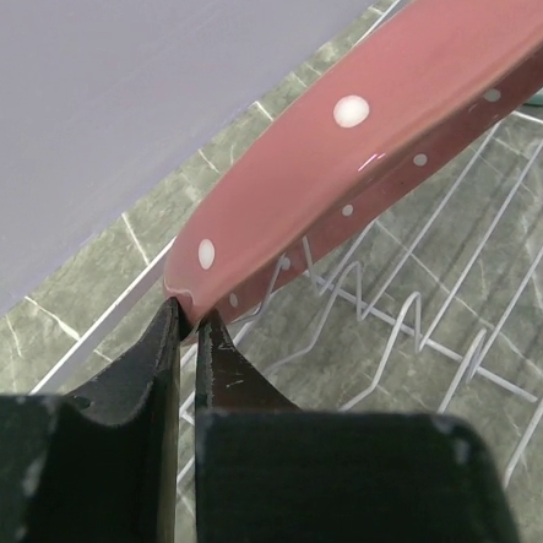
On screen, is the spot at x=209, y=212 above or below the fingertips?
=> above
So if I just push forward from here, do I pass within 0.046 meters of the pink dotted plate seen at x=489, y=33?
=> no
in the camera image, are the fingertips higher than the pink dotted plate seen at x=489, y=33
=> no
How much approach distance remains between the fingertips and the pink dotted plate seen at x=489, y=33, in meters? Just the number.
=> 0.006
